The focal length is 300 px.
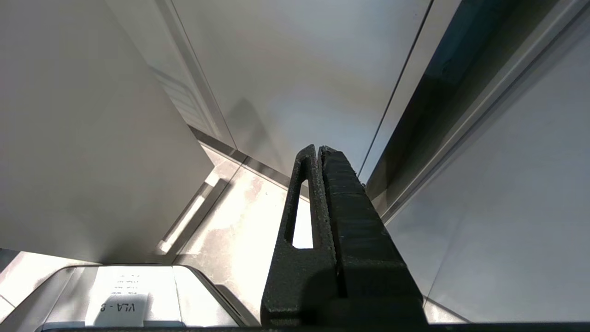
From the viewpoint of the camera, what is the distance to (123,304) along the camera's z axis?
1.685 feet

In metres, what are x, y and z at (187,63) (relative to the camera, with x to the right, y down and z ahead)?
(-0.203, -0.192, 0.546)

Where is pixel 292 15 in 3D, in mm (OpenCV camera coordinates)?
(-5, -168, 326)

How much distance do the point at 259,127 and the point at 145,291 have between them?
374 millimetres

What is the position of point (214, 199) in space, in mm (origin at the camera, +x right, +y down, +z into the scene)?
(-243, 94, 873)

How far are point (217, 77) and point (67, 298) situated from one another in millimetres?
474

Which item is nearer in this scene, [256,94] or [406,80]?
[406,80]

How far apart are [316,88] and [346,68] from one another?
69 mm

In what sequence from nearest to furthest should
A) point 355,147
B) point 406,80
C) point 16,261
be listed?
point 406,80 → point 355,147 → point 16,261

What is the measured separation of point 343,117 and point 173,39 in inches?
12.51

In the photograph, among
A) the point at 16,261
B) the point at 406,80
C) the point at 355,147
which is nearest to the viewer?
the point at 406,80

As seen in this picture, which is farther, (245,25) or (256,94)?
(256,94)

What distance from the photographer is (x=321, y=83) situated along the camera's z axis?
40.2cm

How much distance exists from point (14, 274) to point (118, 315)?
1.737ft

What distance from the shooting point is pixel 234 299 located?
77.7 cm

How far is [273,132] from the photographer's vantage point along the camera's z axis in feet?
2.016

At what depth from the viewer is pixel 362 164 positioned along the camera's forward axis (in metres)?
0.562

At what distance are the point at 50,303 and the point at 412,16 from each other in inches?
27.77

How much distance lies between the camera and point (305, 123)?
515 mm

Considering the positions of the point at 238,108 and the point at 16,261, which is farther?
the point at 16,261

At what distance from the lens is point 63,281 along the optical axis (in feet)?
1.741

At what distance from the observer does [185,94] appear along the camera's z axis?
2.218 feet

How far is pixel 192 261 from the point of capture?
0.813 meters
